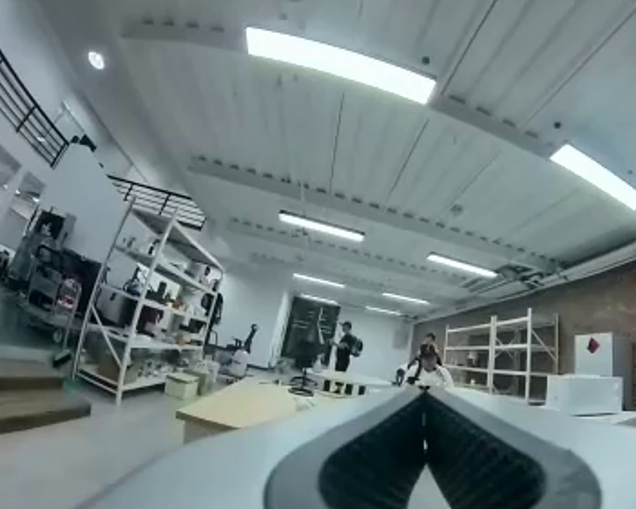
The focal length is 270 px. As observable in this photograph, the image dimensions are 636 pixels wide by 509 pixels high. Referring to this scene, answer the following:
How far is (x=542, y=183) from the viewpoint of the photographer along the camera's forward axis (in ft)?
6.952

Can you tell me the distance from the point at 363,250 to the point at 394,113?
11.219 feet

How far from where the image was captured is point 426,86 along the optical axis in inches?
55.66

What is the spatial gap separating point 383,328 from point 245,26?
20.362 ft

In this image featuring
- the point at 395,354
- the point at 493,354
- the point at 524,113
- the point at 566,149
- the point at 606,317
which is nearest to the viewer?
the point at 566,149

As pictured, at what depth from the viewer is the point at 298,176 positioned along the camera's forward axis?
3.637 meters

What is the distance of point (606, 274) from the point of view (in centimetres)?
245.3

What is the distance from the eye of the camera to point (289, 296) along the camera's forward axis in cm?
670.0

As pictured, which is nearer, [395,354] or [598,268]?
[598,268]

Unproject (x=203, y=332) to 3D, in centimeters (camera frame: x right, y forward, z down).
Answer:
(-192.4, 466.7, 125.2)

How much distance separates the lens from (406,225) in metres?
3.670

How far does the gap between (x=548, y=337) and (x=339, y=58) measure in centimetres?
481.6

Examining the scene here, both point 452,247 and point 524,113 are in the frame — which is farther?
point 452,247

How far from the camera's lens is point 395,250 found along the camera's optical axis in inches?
193.38

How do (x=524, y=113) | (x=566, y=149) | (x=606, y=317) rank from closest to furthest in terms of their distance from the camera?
(x=566, y=149), (x=524, y=113), (x=606, y=317)

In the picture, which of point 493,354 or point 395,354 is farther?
point 395,354

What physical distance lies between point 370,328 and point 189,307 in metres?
3.969

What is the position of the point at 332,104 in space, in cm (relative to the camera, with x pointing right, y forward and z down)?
(6.2, 233.3, -133.9)

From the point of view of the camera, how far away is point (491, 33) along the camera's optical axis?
3.968 ft

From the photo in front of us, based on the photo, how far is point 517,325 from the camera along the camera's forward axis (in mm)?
3757

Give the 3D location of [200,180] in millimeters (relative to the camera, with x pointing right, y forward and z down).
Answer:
(-1860, 4371, -1116)

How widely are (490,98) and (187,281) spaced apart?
4.156 meters

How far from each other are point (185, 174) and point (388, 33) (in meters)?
3.508
